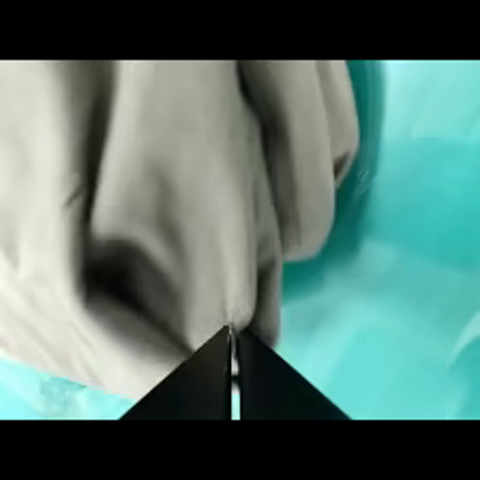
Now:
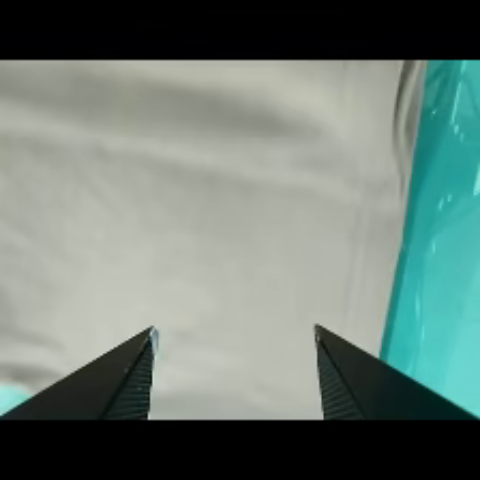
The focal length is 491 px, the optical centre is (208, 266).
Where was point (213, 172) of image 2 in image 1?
out of view
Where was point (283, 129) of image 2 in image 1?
out of view
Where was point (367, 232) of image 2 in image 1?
out of view
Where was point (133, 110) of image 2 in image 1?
out of view
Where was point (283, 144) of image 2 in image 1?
out of view
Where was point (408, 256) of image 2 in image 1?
out of view
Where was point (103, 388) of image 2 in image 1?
on the gripper
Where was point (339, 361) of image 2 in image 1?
on the gripper
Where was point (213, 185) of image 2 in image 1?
out of view
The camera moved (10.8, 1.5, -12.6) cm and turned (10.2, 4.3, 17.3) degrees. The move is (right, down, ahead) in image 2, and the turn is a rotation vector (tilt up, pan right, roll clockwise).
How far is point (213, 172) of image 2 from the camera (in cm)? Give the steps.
Same point in image 1: out of view, so can't triangulate
Depth by eye ~ 27.8 cm
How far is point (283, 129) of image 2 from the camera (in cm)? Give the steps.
Same point in image 1: out of view, so can't triangulate
Depth by eye ~ 25.5 cm
